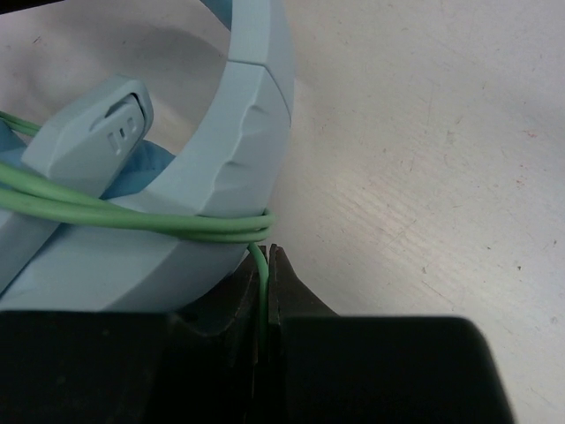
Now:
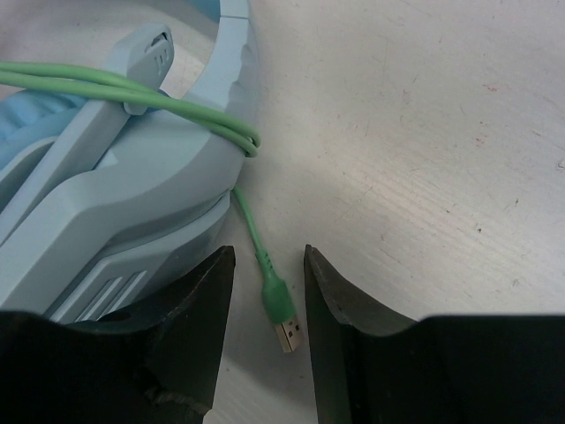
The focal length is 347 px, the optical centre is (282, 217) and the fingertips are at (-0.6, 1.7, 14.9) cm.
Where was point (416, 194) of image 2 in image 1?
[458, 230]
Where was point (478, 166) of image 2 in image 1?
[518, 206]
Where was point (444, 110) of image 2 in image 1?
[486, 152]
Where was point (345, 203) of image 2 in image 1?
[388, 235]
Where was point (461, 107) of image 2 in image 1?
[502, 150]
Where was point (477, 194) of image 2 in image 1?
[516, 233]
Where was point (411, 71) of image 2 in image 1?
[456, 113]
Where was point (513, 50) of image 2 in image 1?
[552, 101]
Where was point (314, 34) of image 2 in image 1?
[363, 72]
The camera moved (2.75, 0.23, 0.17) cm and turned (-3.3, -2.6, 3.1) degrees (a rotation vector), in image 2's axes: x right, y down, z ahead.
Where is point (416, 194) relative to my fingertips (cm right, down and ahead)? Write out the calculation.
Match in image 1: (458, 230)
Lens distortion: small
With the camera's turn undone = (458, 230) rotated by (3.3, 2.6, -3.1) degrees = (478, 200)
Disparity in x = 478 - 416 = 62 px
Pixels from centre = 478 - 282 = 196 px
Depth = (focal length * move right - pixels from centre * move ahead) / disparity = (347 * 2.75 - 196 * 0.17) / 62 = (954.25 - 33.32) / 62 = 920.93 / 62 = 14.9 cm
Right of the camera = (x - centre x) * depth / focal length = (416 - 282) * 14.9 / 347 = 5.8 cm
Down from the camera = (y - centre y) * depth / focal length = (194 - 217) * 14.9 / 347 = -1.0 cm
Offset = (right, down, depth) - fingertips = (5.8, -1.0, 14.9) - (-0.6, 1.7, 14.9) = (6.4, -2.7, 0.0) cm
Is that point where the fingertips would close? no
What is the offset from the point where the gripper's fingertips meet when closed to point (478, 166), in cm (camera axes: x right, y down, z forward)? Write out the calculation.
Match in image 1: (518, 206)
Lens distortion: small
With the camera's turn undone = (518, 206) rotated by (3.3, 2.6, -3.1) degrees = (541, 172)
Disparity in x = 541 - 478 = 63 px
Pixels from centre = 541 - 282 = 259 px
Depth = (focal length * move right - pixels from centre * move ahead) / disparity = (347 * 2.75 - 259 * 0.17) / 63 = (954.25 - 44.03) / 63 = 910.22 / 63 = 14.4 cm
Right of the camera = (x - centre x) * depth / focal length = (478 - 282) * 14.4 / 347 = 8.1 cm
Down from the camera = (y - centre y) * depth / focal length = (166 - 217) * 14.4 / 347 = -2.1 cm
Offset = (right, down, depth) - fingertips = (8.1, -2.1, 14.4) - (-0.6, 1.7, 14.9) = (8.7, -3.8, -0.5) cm
Is that point where the fingertips would close? no
